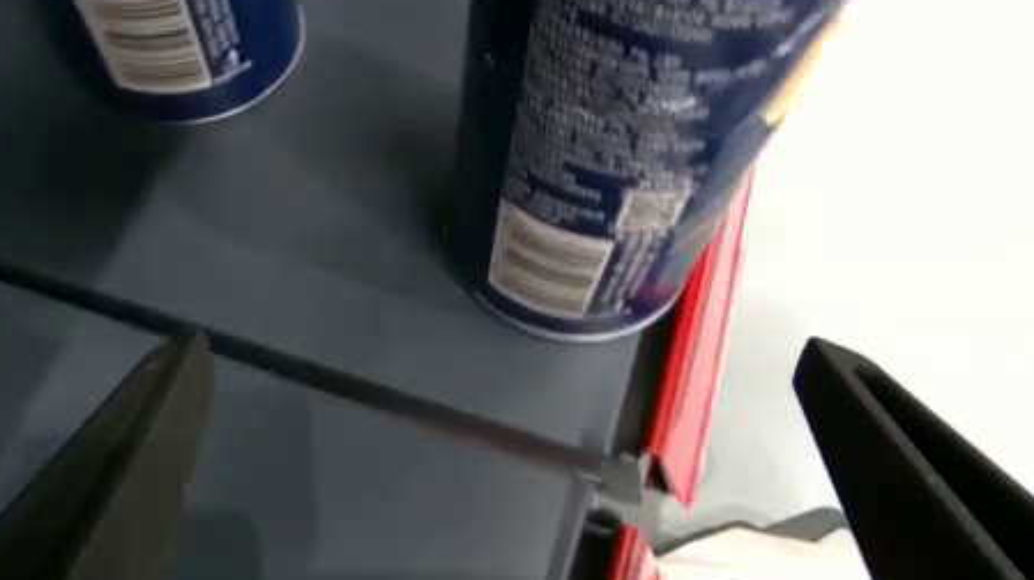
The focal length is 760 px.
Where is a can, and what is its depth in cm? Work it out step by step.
Pixel: (185, 47)
Endpoints: (67, 44), (302, 44)
Span in pixels = 302 - 67 = 235 px
Real span: about 6.2 cm
Depth = focal length * real span / span in pixels = 760 * 6.2 / 235 = 20.1 cm
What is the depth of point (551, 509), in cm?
17.9
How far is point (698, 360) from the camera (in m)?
0.210
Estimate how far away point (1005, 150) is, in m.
1.175
